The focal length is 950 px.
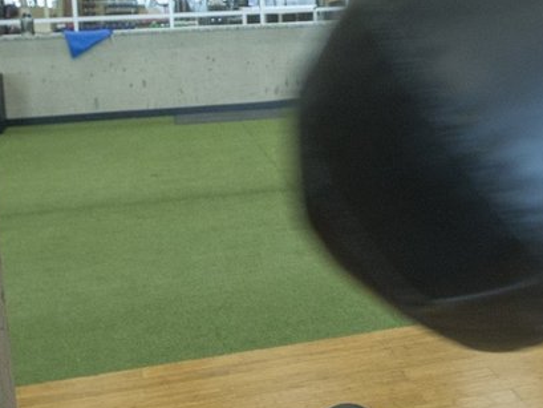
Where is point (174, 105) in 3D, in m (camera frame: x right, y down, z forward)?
(-1.05, -1.09, 10.73)

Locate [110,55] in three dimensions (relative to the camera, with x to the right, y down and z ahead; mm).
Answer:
(-1693, -1602, 10479)

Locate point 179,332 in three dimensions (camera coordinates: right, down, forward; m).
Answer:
(-0.32, 0.47, 3.55)

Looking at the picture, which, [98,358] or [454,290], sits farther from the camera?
[98,358]

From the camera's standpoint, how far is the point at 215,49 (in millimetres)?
10677

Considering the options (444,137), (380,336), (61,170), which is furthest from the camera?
(61,170)

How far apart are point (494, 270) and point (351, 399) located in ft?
7.24

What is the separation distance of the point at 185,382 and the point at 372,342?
651mm

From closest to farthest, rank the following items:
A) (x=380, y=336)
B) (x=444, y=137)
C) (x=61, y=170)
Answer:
1. (x=444, y=137)
2. (x=380, y=336)
3. (x=61, y=170)

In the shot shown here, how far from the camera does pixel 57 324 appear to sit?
3747 mm

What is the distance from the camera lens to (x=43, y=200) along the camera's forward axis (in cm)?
624

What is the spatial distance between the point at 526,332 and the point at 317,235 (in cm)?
19

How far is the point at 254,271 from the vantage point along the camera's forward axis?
14.1ft

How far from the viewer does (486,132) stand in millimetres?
627

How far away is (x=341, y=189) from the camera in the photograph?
2.33 ft

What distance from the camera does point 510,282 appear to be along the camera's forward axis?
0.66 meters

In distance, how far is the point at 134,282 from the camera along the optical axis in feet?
14.0

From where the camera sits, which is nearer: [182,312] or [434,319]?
[434,319]

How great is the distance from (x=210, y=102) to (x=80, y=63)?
1.44 m

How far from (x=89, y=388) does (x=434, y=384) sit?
1073 millimetres

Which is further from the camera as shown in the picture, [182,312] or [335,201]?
[182,312]

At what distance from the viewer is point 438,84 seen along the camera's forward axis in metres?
0.64

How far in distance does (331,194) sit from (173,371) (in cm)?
252
